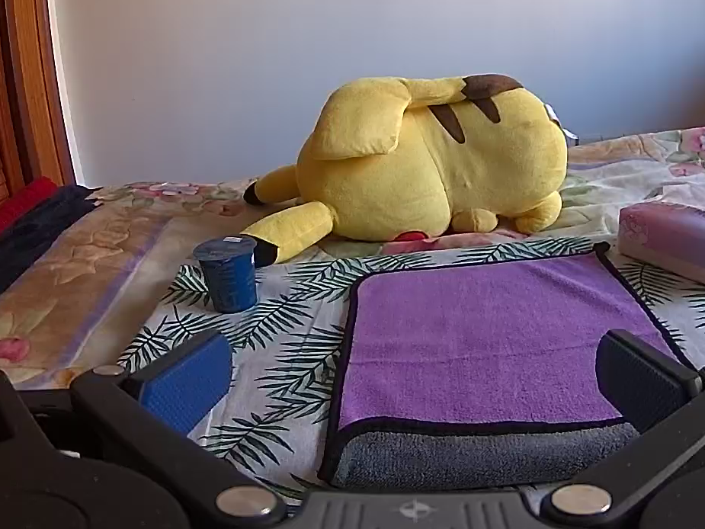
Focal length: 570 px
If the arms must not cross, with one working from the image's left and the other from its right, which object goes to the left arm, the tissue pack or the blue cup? The blue cup
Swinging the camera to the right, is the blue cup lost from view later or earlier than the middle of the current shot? Earlier
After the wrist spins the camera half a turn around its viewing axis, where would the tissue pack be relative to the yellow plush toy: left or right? Left
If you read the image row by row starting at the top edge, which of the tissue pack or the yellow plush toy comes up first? The yellow plush toy
